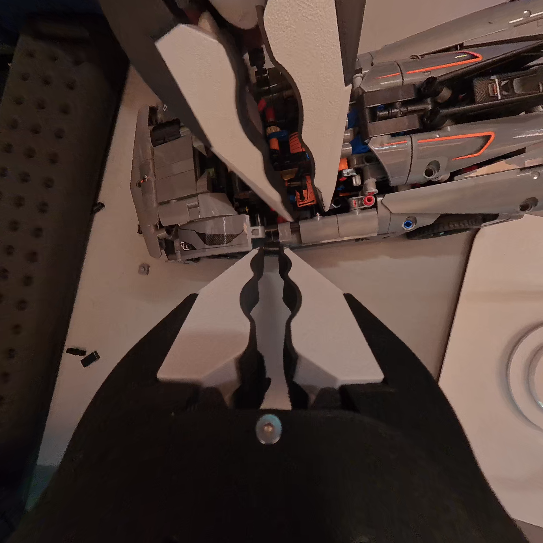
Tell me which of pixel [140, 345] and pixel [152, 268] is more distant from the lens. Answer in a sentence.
Out of pixel [140, 345] and pixel [152, 268], the one further from the camera is pixel [152, 268].

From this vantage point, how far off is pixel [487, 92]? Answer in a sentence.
Pixel [487, 92] lies at roughly 5 inches from the camera.

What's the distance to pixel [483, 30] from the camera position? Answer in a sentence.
Relative to the camera, pixel [483, 30] sits at a depth of 5 inches.

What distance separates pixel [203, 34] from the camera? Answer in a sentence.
Relative to the camera, pixel [203, 34] sits at a depth of 3 inches.

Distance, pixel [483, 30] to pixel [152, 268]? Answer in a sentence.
As the crow flies, pixel [483, 30] to pixel [152, 268] is 11 inches.

